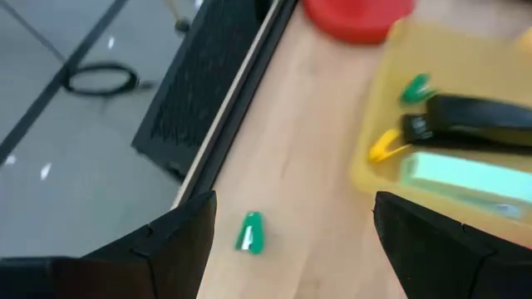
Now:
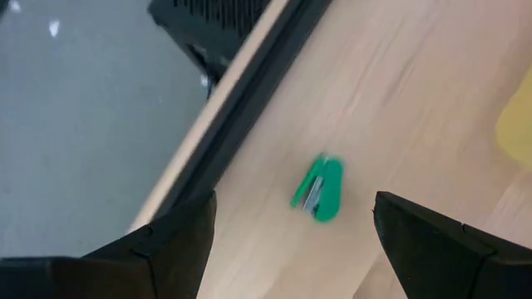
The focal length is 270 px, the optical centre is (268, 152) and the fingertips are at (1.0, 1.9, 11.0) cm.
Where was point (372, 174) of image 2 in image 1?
[283, 219]
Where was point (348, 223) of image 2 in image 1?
[272, 255]
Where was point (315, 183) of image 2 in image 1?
[247, 230]
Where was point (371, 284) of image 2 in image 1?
[303, 295]
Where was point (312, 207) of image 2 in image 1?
[247, 245]
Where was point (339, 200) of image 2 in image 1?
[264, 239]
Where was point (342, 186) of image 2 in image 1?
[264, 229]
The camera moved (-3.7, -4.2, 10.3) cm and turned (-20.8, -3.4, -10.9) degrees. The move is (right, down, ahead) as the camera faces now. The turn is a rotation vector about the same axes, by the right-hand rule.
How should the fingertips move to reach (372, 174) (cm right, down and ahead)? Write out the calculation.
In image 1: (283, 219)
Lens distortion: small
Corrected for the turn = (283, 219) rotated by (20.8, 3.4, 10.9) degrees = (295, 123)
Disparity in x = 295 - 372 = -77 px
Pixels from centre = 295 - 268 = 27 px
Depth = (focal length * move right - pixels from centre * move ahead) / disparity = (270 * (-3.7) - 27 * 10.3) / (-77) = (-999 - 278.1) / (-77) = -1277.1 / (-77) = 16.6 cm
Right of the camera = (x - centre x) * depth / focal length = (372 - 268) * 16.6 / 270 = 6.4 cm
Down from the camera = (y - centre y) * depth / focal length = (174 - 152) * 16.6 / 270 = 1.4 cm
Offset = (right, down, depth) - fingertips = (6.4, 1.4, 16.6) - (1.0, 1.9, 11.0) = (5.4, -0.5, 5.6) cm
Between the fingers? no
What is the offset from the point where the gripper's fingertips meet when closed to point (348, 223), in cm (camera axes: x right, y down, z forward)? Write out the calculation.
In image 1: (272, 255)
Lens distortion: small
Corrected for the turn = (272, 255) rotated by (20.8, 3.4, 10.9) degrees = (278, 153)
Disparity in x = 278 - 348 = -70 px
Pixels from centre = 278 - 268 = 10 px
Depth = (focal length * move right - pixels from centre * move ahead) / disparity = (270 * (-3.7) - 10 * 10.3) / (-70) = (-999 - 103) / (-70) = -1102 / (-70) = 15.7 cm
Right of the camera = (x - centre x) * depth / focal length = (348 - 268) * 15.7 / 270 = 4.7 cm
Down from the camera = (y - centre y) * depth / focal length = (223 - 152) * 15.7 / 270 = 4.1 cm
Offset = (right, down, depth) - fingertips = (4.7, 4.1, 15.7) - (1.0, 1.9, 11.0) = (3.7, 2.2, 4.7) cm
Between the fingers? no
